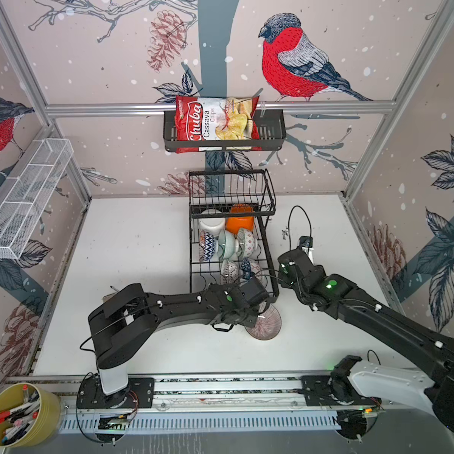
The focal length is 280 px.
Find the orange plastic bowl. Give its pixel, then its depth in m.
(233, 224), 1.036 m
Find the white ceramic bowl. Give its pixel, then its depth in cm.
(212, 221), 104.0 cm
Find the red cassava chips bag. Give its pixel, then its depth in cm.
(197, 119), 89.6 cm
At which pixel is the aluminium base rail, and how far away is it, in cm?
(238, 402), 73.5 cm
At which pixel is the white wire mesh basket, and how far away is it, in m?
(8, 232), 0.717 m
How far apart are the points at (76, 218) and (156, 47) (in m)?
0.76
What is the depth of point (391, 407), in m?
0.73
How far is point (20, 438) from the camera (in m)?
0.57
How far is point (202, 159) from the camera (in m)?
1.15
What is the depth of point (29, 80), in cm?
85.4
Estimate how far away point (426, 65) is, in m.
0.83
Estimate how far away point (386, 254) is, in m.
1.03
